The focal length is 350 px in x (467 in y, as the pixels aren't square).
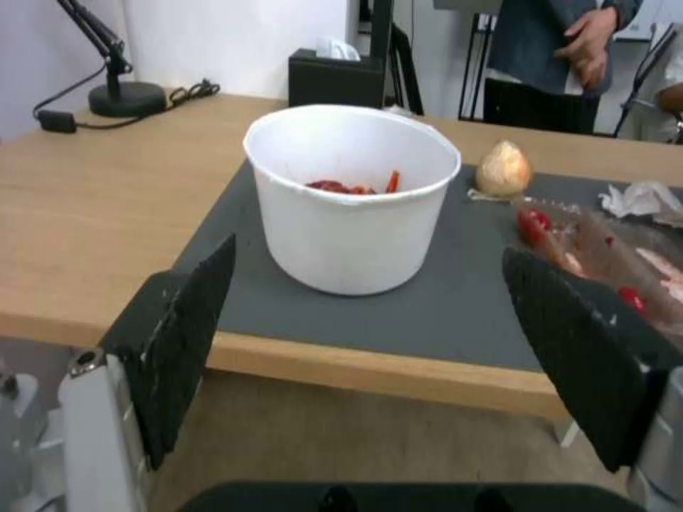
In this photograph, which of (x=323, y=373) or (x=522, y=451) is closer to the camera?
(x=323, y=373)

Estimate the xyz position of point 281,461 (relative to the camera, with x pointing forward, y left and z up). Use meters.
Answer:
(1.052, 0.181, -0.463)

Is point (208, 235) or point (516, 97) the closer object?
point (208, 235)

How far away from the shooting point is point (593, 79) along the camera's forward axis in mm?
1022

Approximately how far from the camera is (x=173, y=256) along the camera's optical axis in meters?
0.377

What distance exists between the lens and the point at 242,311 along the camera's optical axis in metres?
0.323

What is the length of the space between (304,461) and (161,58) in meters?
0.922

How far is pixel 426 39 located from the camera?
2735 mm

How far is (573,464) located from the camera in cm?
111.1

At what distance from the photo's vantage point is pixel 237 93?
0.866m

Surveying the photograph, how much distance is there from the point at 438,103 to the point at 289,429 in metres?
2.473

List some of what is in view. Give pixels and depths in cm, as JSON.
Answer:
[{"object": "bowl", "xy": [352, 198], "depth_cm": 27.6}]

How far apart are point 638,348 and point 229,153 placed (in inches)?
23.62

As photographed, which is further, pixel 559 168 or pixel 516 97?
pixel 516 97

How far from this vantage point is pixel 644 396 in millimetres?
70

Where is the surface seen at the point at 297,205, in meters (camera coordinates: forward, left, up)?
(0.297, 0.037, 0.034)

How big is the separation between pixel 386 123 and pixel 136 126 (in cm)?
49.1

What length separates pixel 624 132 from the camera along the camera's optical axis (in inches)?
76.76
